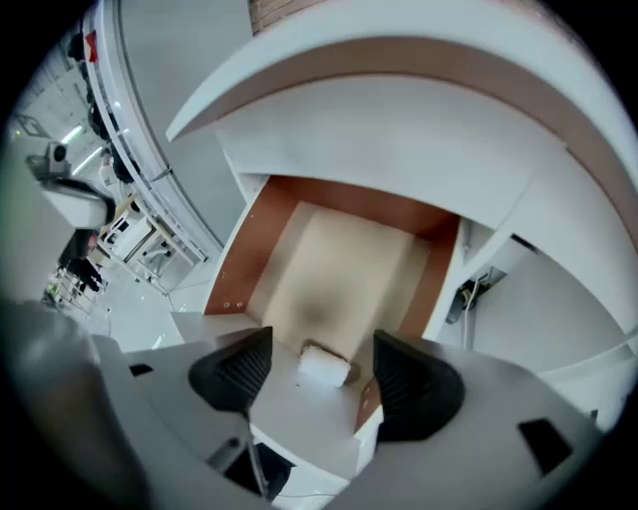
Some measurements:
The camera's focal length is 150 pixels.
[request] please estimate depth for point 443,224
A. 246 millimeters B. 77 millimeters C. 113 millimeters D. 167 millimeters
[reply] D.
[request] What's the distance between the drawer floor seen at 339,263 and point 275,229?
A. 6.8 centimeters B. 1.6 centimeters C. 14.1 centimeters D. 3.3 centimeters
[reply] C.
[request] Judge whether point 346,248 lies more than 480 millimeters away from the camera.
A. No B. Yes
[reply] A.
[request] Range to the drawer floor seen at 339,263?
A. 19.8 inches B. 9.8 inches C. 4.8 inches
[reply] B.
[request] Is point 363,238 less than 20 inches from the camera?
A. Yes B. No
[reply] A.
